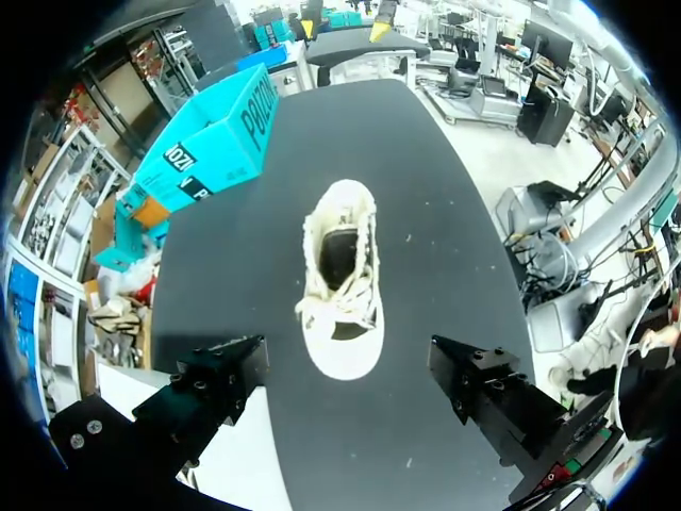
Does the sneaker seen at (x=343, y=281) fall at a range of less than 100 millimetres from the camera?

no

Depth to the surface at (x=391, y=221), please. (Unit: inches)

About 13.2 inches.

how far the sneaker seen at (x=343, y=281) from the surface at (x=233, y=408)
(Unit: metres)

That's roughly 0.179 metres.

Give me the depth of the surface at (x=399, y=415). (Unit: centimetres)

Its depth is about 23.0 centimetres.

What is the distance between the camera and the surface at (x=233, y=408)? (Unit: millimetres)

Looks like 63 millimetres.

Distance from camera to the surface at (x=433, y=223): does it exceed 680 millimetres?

no

